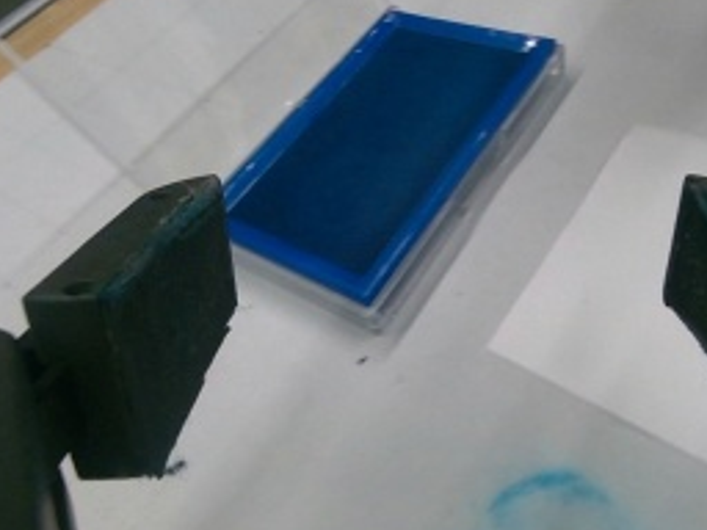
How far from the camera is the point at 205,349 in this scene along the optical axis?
96 millimetres

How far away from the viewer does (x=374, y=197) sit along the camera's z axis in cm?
21.2

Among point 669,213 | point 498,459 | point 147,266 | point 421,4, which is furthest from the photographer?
point 421,4

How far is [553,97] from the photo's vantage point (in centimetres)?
23.3

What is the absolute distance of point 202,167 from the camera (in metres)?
0.273

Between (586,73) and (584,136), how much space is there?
0.037 metres

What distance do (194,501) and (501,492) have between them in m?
0.090

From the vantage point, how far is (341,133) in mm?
237

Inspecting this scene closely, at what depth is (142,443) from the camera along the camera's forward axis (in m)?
0.078

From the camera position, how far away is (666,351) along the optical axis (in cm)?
16.3

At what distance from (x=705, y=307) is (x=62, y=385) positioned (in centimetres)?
8.7

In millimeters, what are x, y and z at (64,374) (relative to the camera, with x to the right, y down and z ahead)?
(-33, 13, 73)

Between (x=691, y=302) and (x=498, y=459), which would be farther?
(x=498, y=459)

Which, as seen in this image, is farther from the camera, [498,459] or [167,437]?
[498,459]

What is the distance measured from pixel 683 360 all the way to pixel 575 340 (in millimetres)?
30

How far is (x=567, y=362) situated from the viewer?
171mm

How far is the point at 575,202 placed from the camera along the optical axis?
201mm

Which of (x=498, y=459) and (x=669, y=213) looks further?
(x=669, y=213)

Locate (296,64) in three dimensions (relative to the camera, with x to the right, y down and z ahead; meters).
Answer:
(-0.027, -0.099, 0.298)

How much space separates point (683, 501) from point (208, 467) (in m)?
0.134

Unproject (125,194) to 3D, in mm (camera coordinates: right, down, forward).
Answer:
(-100, -31, 278)

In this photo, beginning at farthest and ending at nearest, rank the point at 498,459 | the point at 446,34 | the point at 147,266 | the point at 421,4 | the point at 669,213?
the point at 421,4 → the point at 446,34 → the point at 669,213 → the point at 498,459 → the point at 147,266

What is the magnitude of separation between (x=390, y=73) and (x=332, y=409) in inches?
5.57
